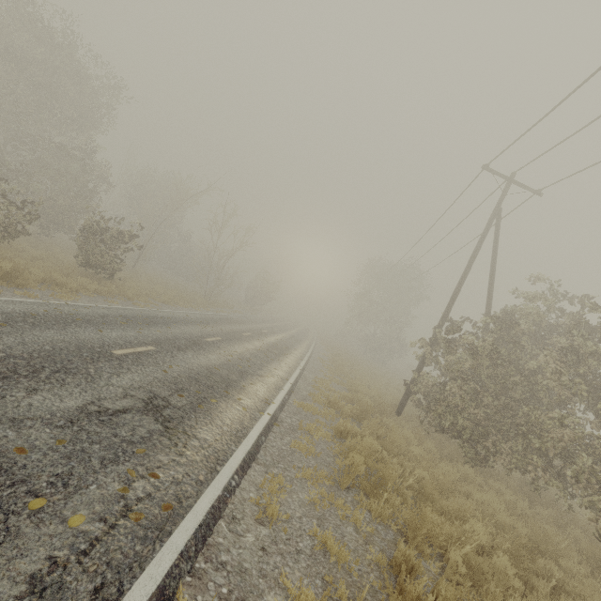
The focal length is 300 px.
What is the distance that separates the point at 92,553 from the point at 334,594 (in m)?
2.58

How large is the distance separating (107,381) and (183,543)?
3.38 meters

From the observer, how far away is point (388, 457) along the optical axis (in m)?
7.51

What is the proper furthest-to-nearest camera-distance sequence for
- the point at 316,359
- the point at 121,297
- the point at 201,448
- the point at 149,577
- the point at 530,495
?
the point at 316,359 > the point at 121,297 > the point at 530,495 > the point at 201,448 > the point at 149,577

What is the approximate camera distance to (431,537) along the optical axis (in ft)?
17.1

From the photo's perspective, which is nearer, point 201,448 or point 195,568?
point 195,568

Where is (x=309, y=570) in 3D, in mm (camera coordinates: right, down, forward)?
(106, 3194, 3555)

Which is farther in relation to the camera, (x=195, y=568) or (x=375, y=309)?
(x=375, y=309)

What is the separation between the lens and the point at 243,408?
22.7 feet

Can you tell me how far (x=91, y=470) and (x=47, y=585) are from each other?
1.27 m

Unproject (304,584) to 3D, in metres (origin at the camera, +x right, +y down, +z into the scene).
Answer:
(0.05, 3.16, 3.35)

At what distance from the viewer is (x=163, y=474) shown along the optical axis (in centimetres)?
381

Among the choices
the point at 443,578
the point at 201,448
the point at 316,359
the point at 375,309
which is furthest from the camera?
the point at 375,309

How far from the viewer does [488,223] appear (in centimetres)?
1359

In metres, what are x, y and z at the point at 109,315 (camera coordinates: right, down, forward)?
(-6.15, 0.50, 9.66)

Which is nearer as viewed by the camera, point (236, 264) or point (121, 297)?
point (121, 297)

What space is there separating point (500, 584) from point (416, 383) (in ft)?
27.6

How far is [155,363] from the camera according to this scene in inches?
280

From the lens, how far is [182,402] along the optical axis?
586cm

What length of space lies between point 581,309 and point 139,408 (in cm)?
1435

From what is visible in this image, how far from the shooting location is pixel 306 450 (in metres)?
6.48
